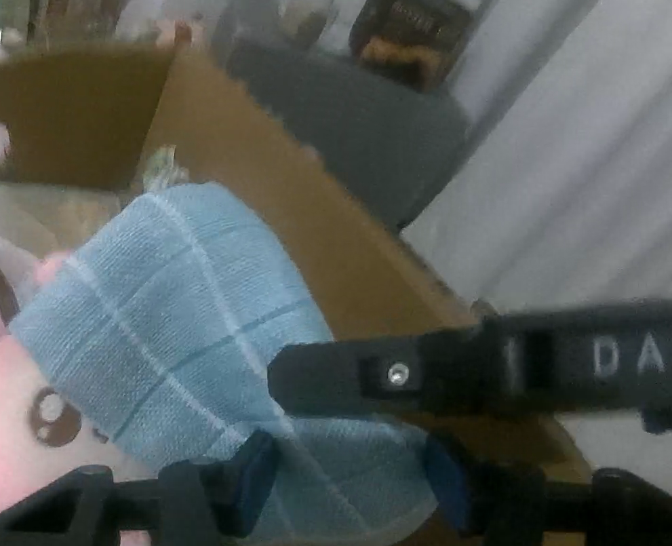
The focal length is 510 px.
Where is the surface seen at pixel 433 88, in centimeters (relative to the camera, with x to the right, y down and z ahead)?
(20.7, -40.2, 103.0)

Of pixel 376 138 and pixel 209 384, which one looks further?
pixel 376 138

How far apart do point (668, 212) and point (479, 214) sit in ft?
1.48

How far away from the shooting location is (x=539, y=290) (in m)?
1.13

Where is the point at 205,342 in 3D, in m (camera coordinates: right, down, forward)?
(-0.037, 0.019, 0.140)

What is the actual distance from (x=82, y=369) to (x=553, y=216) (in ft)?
3.60

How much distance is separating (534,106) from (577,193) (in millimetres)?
213

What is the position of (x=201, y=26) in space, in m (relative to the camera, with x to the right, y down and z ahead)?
(-0.403, -0.741, 1.343)

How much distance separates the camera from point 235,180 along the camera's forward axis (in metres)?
0.27

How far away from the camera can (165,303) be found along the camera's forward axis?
138 mm

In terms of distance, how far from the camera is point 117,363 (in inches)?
5.24

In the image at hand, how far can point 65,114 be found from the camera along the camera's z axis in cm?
25.4

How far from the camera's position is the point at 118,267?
5.38 inches

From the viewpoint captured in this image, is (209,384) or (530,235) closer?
(209,384)

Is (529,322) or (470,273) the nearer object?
(529,322)

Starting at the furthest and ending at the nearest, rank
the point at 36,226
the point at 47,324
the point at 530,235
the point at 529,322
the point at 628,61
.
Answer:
the point at 530,235, the point at 628,61, the point at 36,226, the point at 47,324, the point at 529,322

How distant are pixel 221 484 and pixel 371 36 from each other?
990mm

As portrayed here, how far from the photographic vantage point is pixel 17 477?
0.427 feet

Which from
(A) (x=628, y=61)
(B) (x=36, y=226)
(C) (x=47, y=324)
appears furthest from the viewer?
(A) (x=628, y=61)

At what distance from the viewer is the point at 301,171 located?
24.6 cm

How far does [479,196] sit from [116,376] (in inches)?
43.95

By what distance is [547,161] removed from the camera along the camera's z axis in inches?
40.50

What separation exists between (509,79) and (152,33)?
3.127 feet
